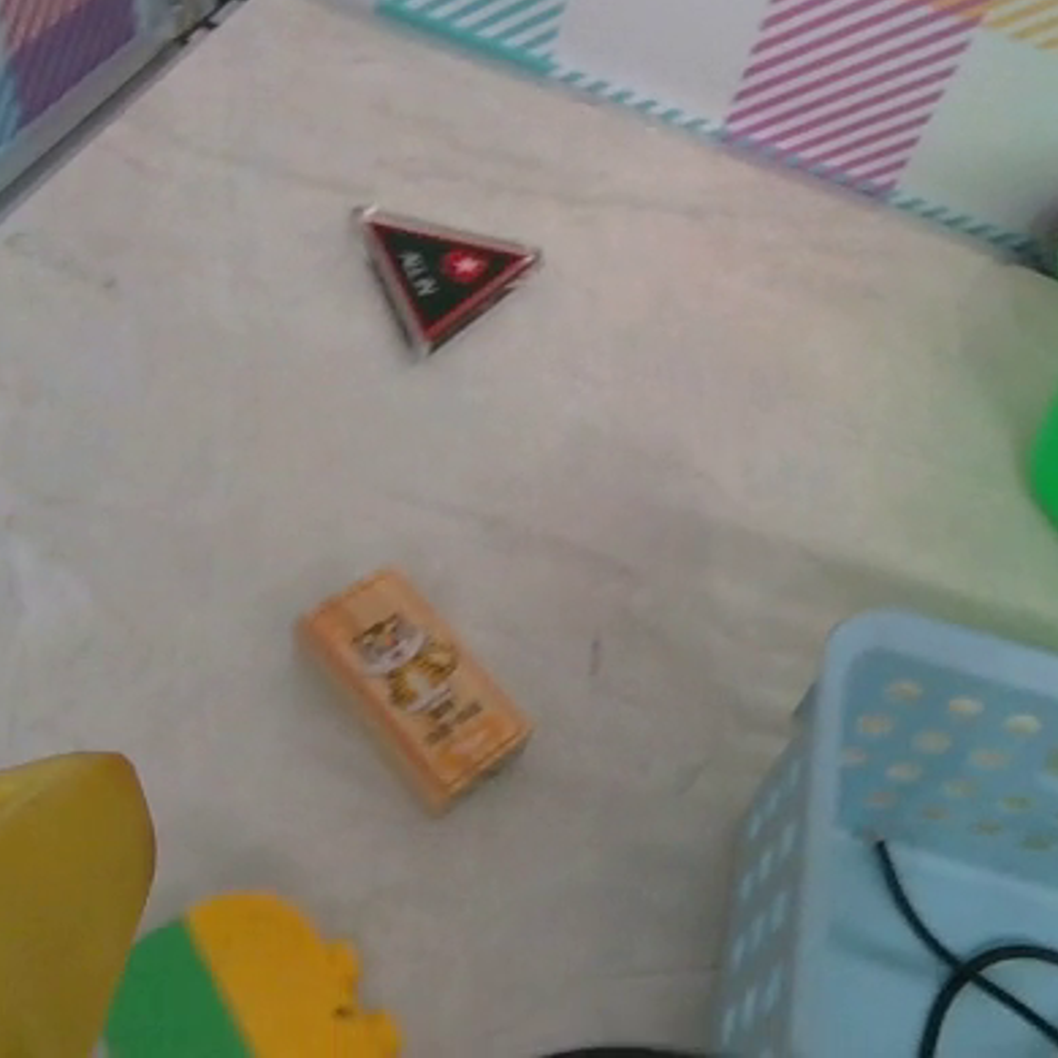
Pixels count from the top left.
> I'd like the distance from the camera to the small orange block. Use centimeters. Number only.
26.2
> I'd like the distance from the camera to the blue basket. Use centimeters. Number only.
25.4
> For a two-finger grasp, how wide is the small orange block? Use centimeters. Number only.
2.8
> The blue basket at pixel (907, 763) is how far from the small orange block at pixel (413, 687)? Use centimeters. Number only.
12.1
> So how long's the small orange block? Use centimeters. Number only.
6.0
